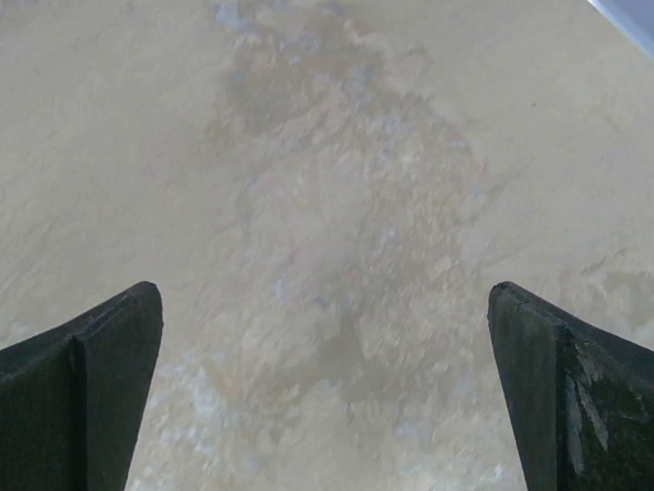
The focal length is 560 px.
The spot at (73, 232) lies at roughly 9.4 in from the camera.
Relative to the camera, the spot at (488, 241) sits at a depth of 9.6 in.
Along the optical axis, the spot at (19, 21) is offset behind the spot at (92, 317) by 5.9 in.
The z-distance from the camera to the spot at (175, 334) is 9.0 in.
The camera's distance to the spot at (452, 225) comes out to 9.7 in.
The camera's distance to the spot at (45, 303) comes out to 9.1 in.
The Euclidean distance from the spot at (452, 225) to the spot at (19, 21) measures 9.0 in.
